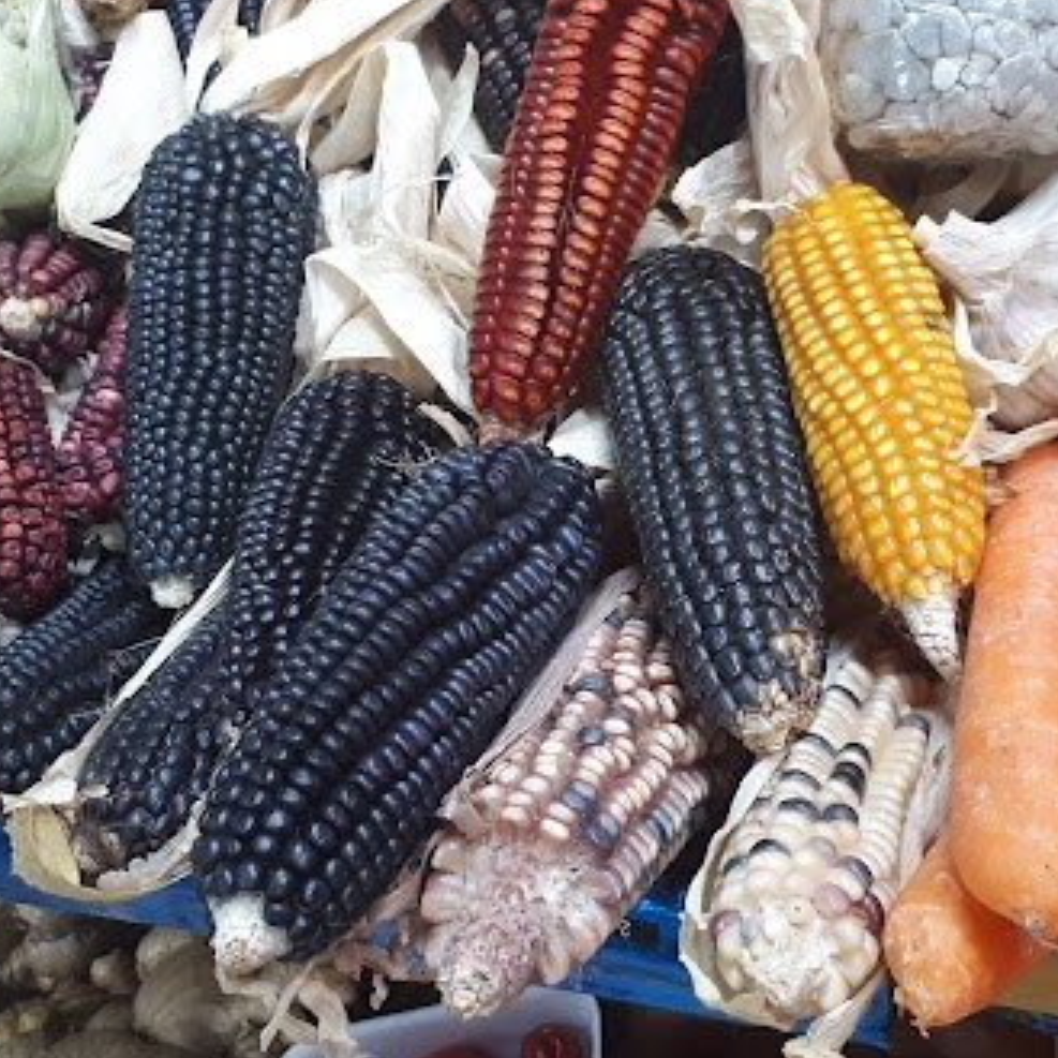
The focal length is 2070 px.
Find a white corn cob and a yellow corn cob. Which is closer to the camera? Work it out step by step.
White corn cob: at (567, 821), depth: about 59.4 cm
Yellow corn cob: at (882, 403), depth: about 65.7 cm
Depths: 59.4 < 65.7
Closer to the camera: white corn cob
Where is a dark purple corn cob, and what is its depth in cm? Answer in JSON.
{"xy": [393, 693], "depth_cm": 62.6}
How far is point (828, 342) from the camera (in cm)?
68.1
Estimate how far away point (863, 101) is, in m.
0.718
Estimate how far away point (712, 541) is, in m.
0.645
